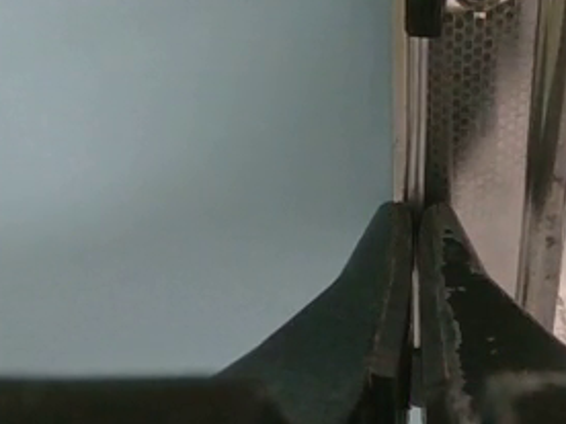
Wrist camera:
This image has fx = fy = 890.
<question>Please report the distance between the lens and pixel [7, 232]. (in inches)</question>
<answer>It's roughly 8.8in from the lens.</answer>
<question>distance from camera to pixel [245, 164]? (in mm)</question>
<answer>About 222mm from the camera.</answer>
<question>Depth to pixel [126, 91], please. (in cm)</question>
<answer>It's about 20.6cm away.</answer>
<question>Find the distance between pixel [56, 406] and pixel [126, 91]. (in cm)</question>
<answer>They're about 17.5cm apart.</answer>
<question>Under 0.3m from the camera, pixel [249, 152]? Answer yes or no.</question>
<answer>Yes.</answer>
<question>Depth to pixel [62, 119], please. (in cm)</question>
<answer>I'd estimate 20.8cm.</answer>
